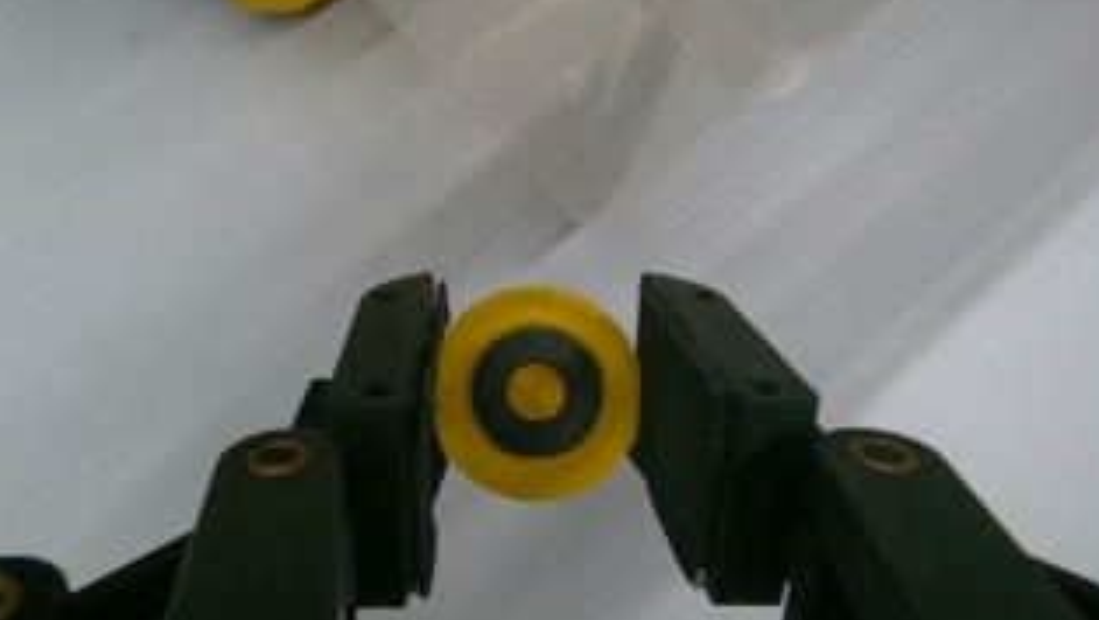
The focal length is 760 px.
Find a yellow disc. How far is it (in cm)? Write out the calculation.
Pixel: (540, 373)
Endpoints: (537, 288), (537, 499)
Size in pixels = 499 - 288 = 211 px
Actual size ≈ 2.6 cm
Depth = focal length · actual size / size in pixels = 760 · 2.6 / 211 = 9.4 cm
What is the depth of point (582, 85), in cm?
17.5
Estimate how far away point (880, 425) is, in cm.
15.5
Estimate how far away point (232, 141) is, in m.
0.177
